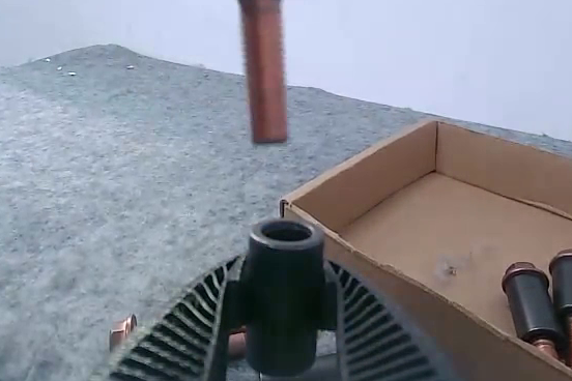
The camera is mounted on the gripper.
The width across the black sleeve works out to 0.8 inches.
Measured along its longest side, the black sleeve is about 1.5 inches.
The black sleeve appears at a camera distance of 4.3 inches.
